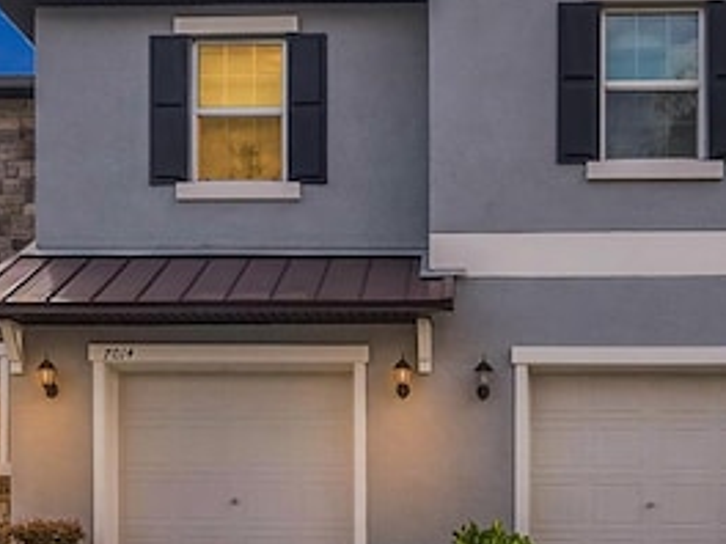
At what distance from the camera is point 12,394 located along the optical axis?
44.5 feet

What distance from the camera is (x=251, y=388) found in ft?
45.4

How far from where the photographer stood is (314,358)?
13.6m

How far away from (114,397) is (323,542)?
2.63 metres

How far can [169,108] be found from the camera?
46.2ft

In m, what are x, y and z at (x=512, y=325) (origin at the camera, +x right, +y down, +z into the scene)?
(1.47, 0.55, 13.65)

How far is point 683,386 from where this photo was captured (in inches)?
549

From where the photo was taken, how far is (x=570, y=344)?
1363 centimetres

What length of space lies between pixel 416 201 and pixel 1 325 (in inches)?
177

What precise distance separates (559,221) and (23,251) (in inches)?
230

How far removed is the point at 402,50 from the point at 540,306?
3.08 m

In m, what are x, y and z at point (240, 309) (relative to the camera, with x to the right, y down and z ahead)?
(-1.14, 0.34, 12.49)

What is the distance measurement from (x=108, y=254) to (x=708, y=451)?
642 cm

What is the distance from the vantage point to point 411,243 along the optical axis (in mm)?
14222

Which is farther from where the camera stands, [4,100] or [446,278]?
[4,100]

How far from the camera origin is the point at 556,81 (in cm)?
1387

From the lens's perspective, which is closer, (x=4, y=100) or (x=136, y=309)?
(x=136, y=309)

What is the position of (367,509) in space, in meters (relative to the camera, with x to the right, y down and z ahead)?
(0.04, 2.39, 13.48)

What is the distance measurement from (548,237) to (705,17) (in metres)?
2.66

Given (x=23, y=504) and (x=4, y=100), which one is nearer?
(x=23, y=504)

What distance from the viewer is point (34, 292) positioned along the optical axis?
12.9m
